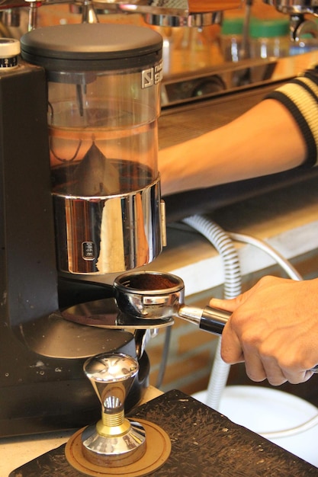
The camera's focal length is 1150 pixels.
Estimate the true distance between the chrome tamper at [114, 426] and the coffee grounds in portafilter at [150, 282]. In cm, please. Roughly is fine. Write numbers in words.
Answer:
fifteen centimetres
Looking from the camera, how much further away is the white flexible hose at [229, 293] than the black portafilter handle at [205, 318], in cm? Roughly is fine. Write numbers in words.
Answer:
forty-six centimetres
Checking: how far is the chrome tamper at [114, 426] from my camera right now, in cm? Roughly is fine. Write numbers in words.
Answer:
one hundred six centimetres
